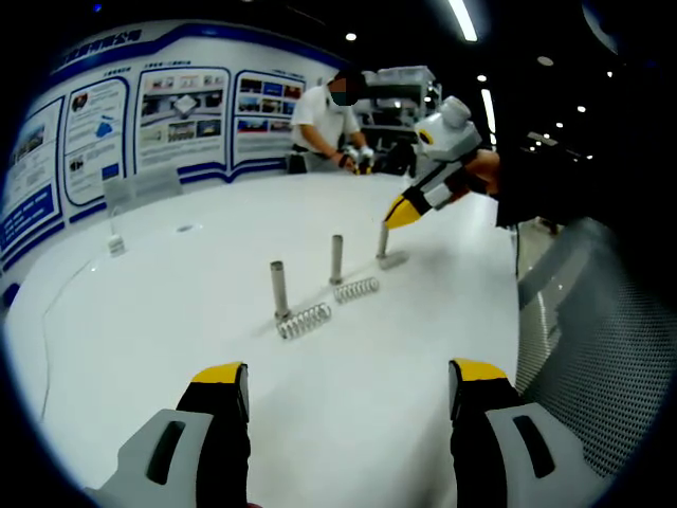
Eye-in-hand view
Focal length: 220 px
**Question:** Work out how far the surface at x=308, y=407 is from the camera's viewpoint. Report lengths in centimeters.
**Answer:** Roughly 12.9 cm from the viewpoint.

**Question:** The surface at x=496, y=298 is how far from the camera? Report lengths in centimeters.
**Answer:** The surface at x=496, y=298 sits about 25.2 cm away.

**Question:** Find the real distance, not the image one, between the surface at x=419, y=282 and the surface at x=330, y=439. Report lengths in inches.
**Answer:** Around 8.7 in, point to point.

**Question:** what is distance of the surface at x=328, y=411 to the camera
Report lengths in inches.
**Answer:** Its depth is about 5.0 in.

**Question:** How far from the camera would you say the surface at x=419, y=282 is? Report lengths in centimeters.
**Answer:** Maybe 28.2 cm.

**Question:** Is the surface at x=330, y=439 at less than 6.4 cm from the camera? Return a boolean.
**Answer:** False

